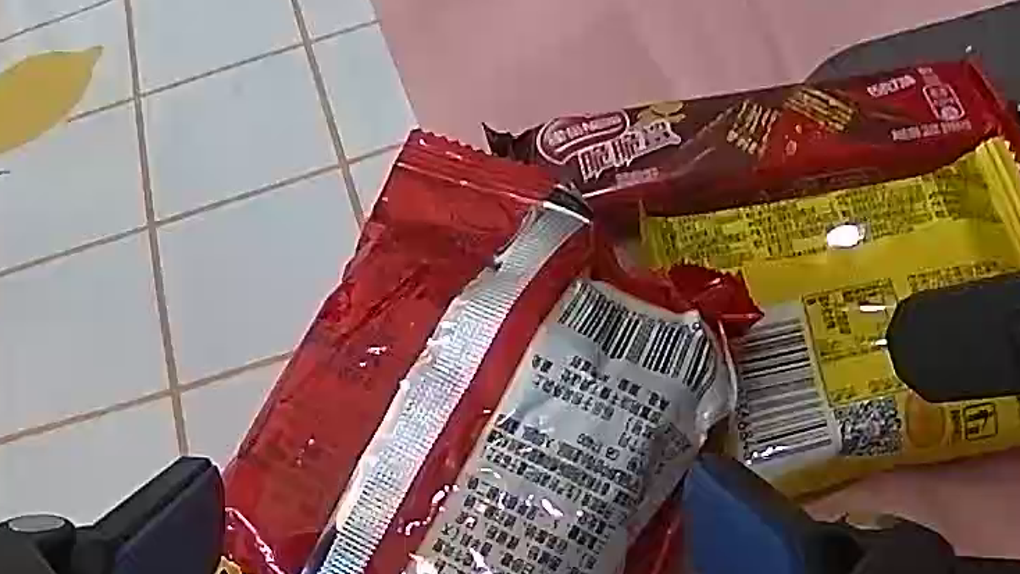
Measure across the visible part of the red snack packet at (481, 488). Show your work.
Physical size ≈ 7.5 cm
Opposite edges: (267, 403), (665, 561)
Size in the image = √((665 − 267)² + (561 − 403)²) = 428 px
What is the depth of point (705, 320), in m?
0.182
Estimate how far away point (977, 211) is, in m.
0.195
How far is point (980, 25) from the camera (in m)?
0.253
